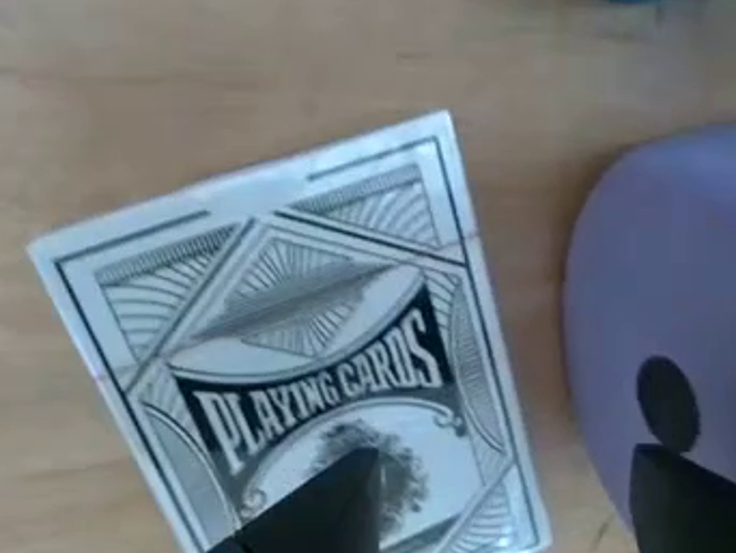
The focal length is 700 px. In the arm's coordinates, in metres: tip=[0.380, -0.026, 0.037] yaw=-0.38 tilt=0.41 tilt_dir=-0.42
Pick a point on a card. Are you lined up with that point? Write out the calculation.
Card: pixel (274, 298)
Going straight down, the gripper lands at: (444, 412)
Error right in the picture ≈ -0.028 m
Error up in the picture ≈ 0.024 m
Picture right, in the arm's axes = (cos(yaw), sin(yaw)) = (cos(-0.38), sin(-0.38)) = (0.929, -0.371)
Picture up, in the arm's axes = (-sin(yaw), cos(yaw)) = (0.371, 0.929)
Move = error right × picture right + error up × picture up = -0.028 × (0.929, -0.371) + 0.024 × (0.371, 0.929) = (-0.017, 0.033) m
Goal = tip + move = (0.380, -0.026) + (-0.017, 0.033) = (0.363, 0.007) m
Length of the move = √((-0.017)² + 0.033²) = 0.037 m
Lined up (within 0.02 m)? 0.037 ≥ 0.02, so no
